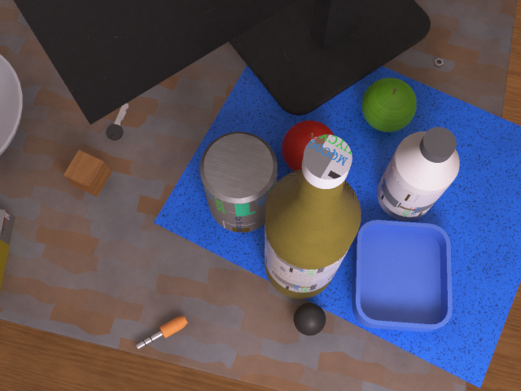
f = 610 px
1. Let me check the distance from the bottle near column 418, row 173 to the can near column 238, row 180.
6.6 inches.
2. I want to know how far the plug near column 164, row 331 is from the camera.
24.7 inches.
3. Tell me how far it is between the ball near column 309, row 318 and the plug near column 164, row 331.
5.9 inches.
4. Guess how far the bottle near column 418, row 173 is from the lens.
22.5 inches.
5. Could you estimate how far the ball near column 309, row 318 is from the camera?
24.0 inches.
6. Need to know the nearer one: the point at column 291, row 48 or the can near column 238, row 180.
The can near column 238, row 180.
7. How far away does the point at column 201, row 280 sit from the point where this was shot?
25.8 inches.
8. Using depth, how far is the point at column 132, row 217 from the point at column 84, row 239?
2.2 inches.
